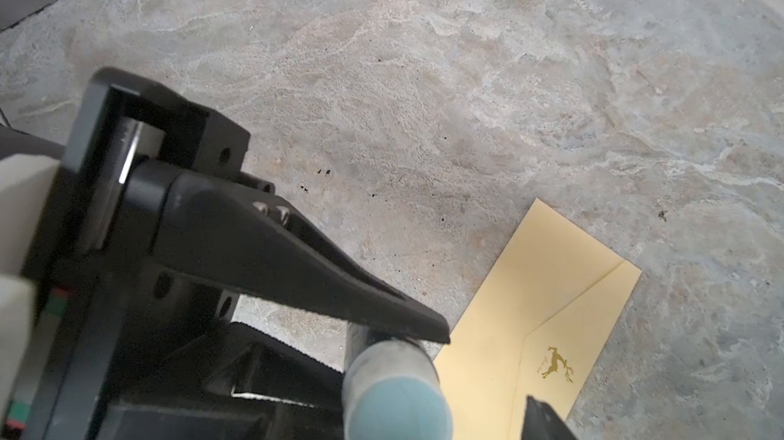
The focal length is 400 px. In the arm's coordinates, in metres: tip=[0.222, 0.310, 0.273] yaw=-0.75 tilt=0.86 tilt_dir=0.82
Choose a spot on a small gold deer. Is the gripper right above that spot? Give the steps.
Small gold deer: at (557, 359)
Going straight down, the gripper lands at: (401, 428)
Gap right in the image ≈ 0.132 m
Gap up in the image ≈ 0.022 m
Image right, in the arm's axes = (cos(yaw), sin(yaw)) = (cos(-0.75), sin(-0.75)) = (0.732, -0.682)
Image up, in the arm's axes = (-sin(yaw), cos(yaw)) = (0.682, 0.732)
Move = gap right × image right + gap up × image up = 0.132 × (0.732, -0.682) + 0.022 × (0.682, 0.732) = (0.112, -0.074) m
Goal = tip + move = (0.222, 0.310) + (0.112, -0.074) = (0.334, 0.236) m
Length of the move = √(0.112² + (-0.074)²) = 0.134 m
Lined up (within 0.02 m)? 0.134 ≥ 0.02, so no
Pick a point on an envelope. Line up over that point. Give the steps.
Envelope: at (533, 329)
Going straight down, the gripper lands at: (401, 428)
Gap right in the image ≈ 0.114 m
Gap up in the image ≈ 0.045 m
Image right, in the arm's axes = (cos(yaw), sin(yaw)) = (cos(-0.75), sin(-0.75)) = (0.732, -0.682)
Image up, in the arm's axes = (-sin(yaw), cos(yaw)) = (0.682, 0.732)
Move = gap right × image right + gap up × image up = 0.114 × (0.732, -0.682) + 0.045 × (0.682, 0.732) = (0.114, -0.045) m
Goal = tip + move = (0.222, 0.310) + (0.114, -0.045) = (0.336, 0.265) m
Length of the move = √(0.114² + (-0.045)²) = 0.123 m
Lined up to begin with (within 0.02 m)? 0.123 ≥ 0.02, so no
